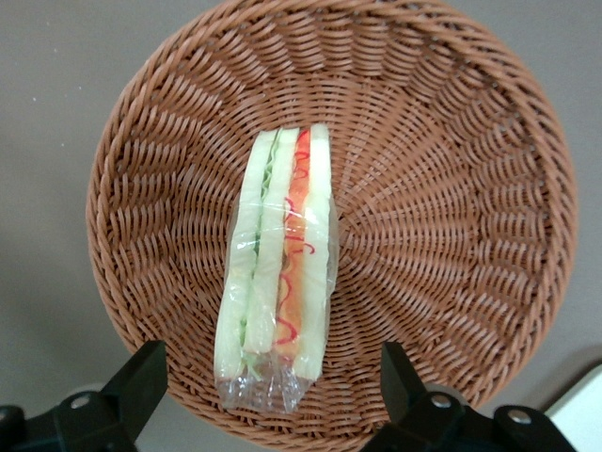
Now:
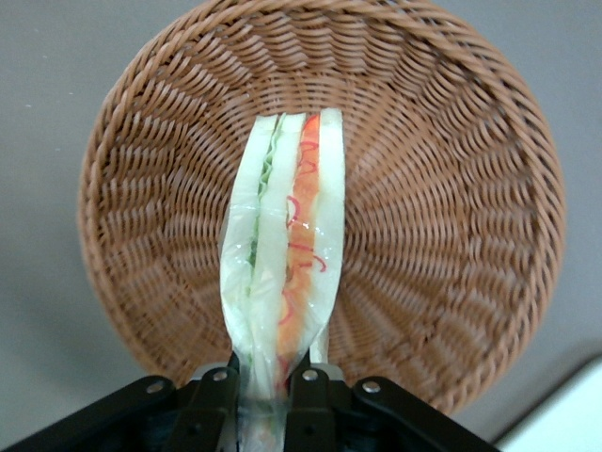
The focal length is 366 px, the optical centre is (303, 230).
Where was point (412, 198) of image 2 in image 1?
[424, 201]
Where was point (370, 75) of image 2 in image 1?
[385, 79]
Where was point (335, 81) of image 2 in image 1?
[351, 84]
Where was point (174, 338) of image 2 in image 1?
[179, 341]
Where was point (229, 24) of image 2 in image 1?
[253, 21]
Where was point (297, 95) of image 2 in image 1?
[313, 96]
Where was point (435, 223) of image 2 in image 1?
[447, 227]
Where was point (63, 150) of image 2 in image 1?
[68, 145]
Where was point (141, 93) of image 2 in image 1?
[159, 88]
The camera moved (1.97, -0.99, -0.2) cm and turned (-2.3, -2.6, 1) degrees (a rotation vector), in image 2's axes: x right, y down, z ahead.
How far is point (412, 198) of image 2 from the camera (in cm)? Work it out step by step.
In image 1: (424, 201)
Lens distortion: small
Without the rotation = (424, 201) rotated by (2.3, 2.6, -1) degrees = (443, 183)
Shift in x = 443 - 412 = 31 px
Pixels from centre = 443 - 303 = 140 px
Depth = (focal length * move right - pixels from centre * move ahead) / shift = (366 * 1.97 - 140 * (-0.2)) / 31 = (721.02 - (-28)) / 31 = 749.02 / 31 = 24.2 cm
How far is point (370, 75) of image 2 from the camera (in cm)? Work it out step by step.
In image 1: (385, 79)
Lens distortion: small
Without the rotation = (385, 79) rotated by (2.3, 2.6, -1) degrees = (401, 58)
Shift in x = 401 - 370 = 31 px
Pixels from centre = 401 - 303 = 98 px
Depth = (focal length * move right - pixels from centre * move ahead) / shift = (366 * 1.97 - 98 * (-0.2)) / 31 = (721.02 - (-19.6)) / 31 = 740.62 / 31 = 23.9 cm
